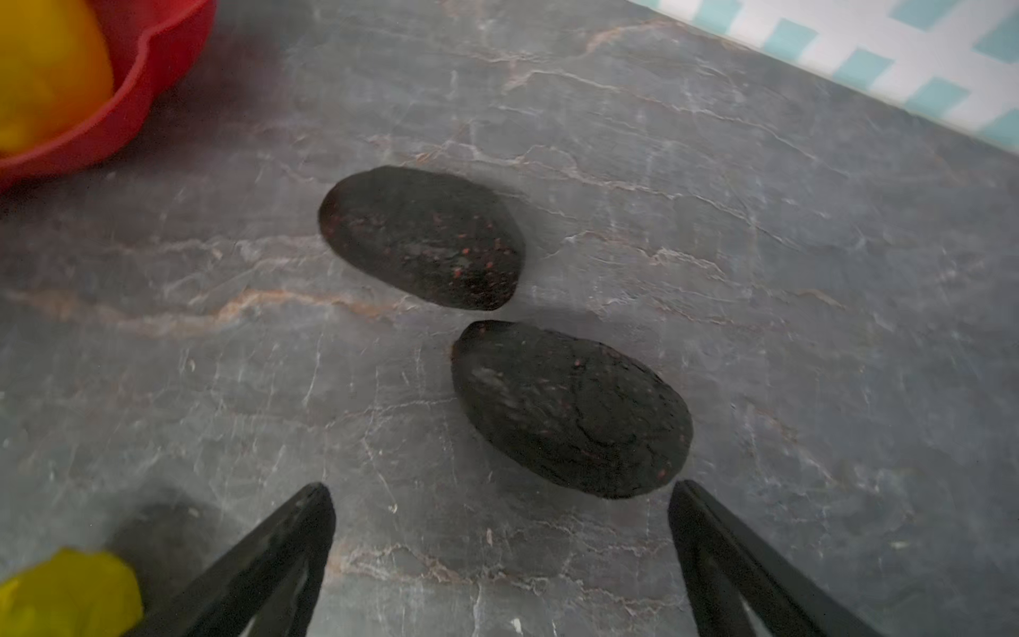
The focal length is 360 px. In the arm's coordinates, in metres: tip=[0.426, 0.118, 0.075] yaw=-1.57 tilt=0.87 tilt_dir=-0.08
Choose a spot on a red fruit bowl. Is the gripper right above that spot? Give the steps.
Red fruit bowl: pixel (157, 32)
Where the gripper would land: (483, 491)
Error right in the picture ~ -0.142 m
Error up in the picture ~ 0.168 m
Picture right, in the arm's axes = (cos(yaw), sin(yaw)) = (cos(-1.57), sin(-1.57)) = (0.001, -1.000)
Picture up, in the arm's axes = (-sin(yaw), cos(yaw)) = (1.000, 0.001)
Move = error right * picture right + error up * picture up = -0.142 * (0.001, -1.000) + 0.168 * (1.000, 0.001) = (0.168, 0.142) m
Target = tip + move = (0.426, 0.118) + (0.168, 0.142) = (0.594, 0.260) m
Distance to move = sqrt(0.168**2 + 0.142**2) = 0.220 m
Lined up (within 0.02 m)? 0.220 >= 0.02, so no
